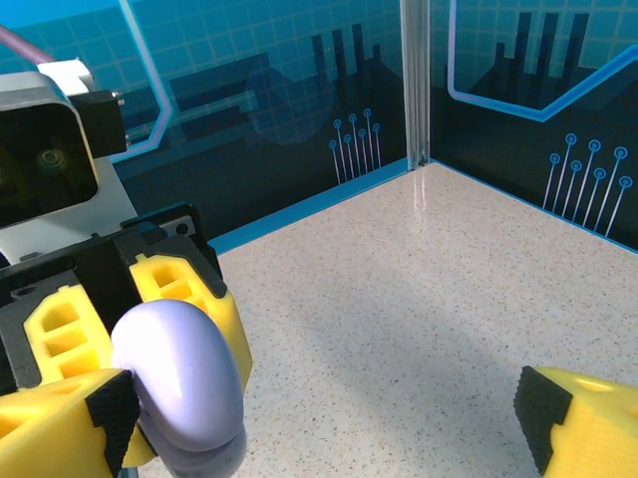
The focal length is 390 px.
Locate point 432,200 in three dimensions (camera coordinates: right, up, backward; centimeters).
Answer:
(21.5, 8.2, -75.2)

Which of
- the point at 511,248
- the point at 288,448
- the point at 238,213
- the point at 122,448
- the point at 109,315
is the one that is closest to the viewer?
the point at 122,448

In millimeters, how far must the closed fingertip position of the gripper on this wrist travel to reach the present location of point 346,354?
423

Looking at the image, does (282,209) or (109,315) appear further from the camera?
(282,209)

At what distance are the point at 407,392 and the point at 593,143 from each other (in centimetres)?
46.3

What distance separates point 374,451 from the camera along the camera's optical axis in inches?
15.71

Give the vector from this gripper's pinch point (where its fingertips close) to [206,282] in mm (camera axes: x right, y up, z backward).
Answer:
(-42, 20, -48)

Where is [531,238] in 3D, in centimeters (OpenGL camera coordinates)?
(33.7, 0.7, -61.8)

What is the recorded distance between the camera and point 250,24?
0.641 meters

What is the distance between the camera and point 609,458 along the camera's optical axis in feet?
0.212

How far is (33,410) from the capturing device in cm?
6.9

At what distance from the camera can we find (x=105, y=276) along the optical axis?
16.1 centimetres

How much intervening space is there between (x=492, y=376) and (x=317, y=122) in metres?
0.559

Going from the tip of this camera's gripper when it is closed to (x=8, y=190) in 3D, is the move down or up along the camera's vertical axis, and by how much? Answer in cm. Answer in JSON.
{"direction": "up", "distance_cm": 5.2}

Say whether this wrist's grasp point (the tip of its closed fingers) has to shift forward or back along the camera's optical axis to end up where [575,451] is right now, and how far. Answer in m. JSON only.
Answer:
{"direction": "back", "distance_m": 0.020}

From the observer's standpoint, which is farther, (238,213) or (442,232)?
(238,213)

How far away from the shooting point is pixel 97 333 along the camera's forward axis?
4.79 inches

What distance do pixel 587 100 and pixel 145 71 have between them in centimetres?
66.2

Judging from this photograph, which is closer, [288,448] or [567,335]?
[288,448]

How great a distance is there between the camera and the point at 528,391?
3.47 inches

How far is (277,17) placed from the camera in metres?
0.655

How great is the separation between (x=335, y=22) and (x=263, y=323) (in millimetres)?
547

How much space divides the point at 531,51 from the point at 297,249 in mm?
493

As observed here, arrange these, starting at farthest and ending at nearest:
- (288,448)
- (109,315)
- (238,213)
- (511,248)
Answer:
(238,213), (511,248), (288,448), (109,315)

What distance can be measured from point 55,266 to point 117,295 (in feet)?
0.086

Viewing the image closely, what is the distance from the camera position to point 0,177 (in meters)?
0.121

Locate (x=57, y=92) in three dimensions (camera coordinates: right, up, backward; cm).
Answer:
(-8.4, 4.8, -12.3)
